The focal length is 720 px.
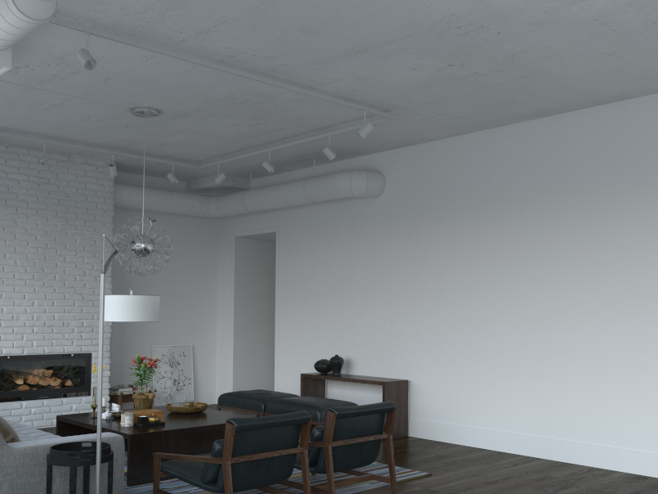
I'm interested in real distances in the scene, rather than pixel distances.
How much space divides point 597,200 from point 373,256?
9.03ft

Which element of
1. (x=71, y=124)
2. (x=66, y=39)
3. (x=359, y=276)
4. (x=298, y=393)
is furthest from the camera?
(x=298, y=393)

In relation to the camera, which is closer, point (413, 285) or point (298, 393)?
point (413, 285)

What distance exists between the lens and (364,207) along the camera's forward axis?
28.4ft

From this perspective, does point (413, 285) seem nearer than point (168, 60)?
No

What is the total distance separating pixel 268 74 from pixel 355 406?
8.77 feet

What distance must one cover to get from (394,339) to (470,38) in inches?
157

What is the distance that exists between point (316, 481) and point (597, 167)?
3699mm

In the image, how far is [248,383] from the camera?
10.5m

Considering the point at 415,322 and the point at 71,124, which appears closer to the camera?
the point at 71,124

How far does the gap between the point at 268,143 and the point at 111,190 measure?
7.46 feet

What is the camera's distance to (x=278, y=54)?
17.5 ft

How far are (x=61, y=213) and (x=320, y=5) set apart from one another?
206 inches

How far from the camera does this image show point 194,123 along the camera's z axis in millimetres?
7258

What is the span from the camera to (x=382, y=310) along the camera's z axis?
8329 millimetres

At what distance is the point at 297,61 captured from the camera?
550 centimetres

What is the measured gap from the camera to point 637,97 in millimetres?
6360

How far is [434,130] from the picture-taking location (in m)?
7.51

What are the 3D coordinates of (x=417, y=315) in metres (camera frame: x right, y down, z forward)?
(0.97, 0.75, 7.95)

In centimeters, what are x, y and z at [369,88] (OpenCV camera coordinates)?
(34, -133, 614)

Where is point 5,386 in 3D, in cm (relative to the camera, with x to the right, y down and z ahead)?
(-361, 155, 798)

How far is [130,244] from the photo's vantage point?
6.45 metres

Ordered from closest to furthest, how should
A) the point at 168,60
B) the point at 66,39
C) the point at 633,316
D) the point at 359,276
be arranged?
the point at 66,39 < the point at 168,60 < the point at 633,316 < the point at 359,276
